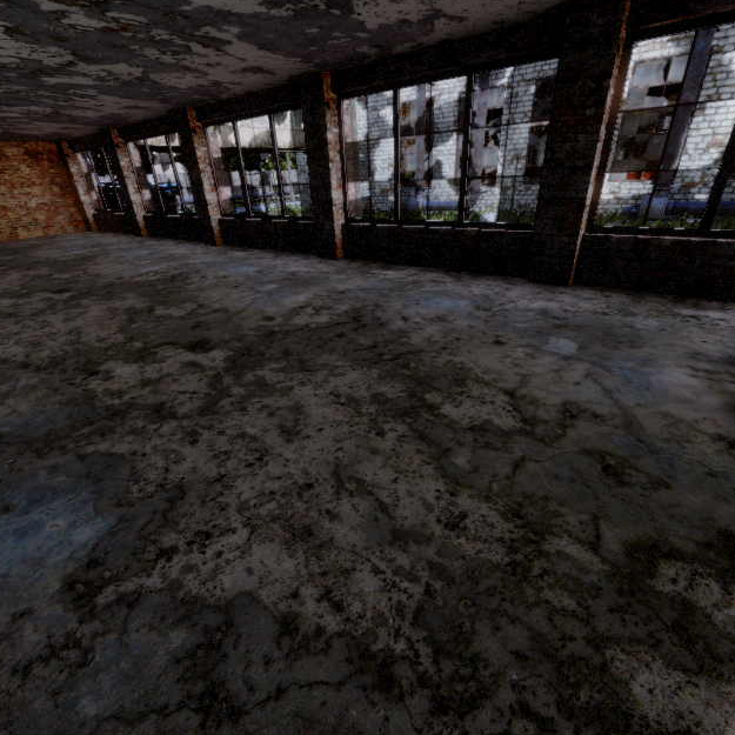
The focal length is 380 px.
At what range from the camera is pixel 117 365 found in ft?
12.4

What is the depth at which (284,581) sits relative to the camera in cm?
167

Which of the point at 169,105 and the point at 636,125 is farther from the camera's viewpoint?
the point at 636,125

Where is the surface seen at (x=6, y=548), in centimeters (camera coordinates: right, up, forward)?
(-182, -92, 189)

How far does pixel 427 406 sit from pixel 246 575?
1674 millimetres

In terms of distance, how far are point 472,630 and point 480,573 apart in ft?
0.83

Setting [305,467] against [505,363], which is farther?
[505,363]

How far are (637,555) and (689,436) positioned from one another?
1178mm

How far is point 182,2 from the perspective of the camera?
383cm

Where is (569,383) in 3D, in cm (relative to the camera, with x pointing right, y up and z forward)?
(165, -14, 307)

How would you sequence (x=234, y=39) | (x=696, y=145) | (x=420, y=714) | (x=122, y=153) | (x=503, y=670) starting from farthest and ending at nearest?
(x=696, y=145) > (x=122, y=153) > (x=234, y=39) > (x=503, y=670) > (x=420, y=714)

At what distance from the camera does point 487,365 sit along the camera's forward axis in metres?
3.43

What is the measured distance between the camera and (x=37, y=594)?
166cm

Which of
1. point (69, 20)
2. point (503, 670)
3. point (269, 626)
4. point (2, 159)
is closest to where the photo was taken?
point (503, 670)

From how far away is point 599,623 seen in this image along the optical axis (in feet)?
4.78

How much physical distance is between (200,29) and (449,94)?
2382 centimetres

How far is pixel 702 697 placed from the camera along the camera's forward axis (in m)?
1.24

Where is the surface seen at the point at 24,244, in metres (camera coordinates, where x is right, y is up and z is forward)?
(-11.70, 4.19, 12.82)

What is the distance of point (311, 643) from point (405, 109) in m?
33.0

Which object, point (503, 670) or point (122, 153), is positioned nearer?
point (503, 670)

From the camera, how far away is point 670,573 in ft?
5.33

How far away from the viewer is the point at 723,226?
1538 centimetres

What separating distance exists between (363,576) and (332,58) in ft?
23.4
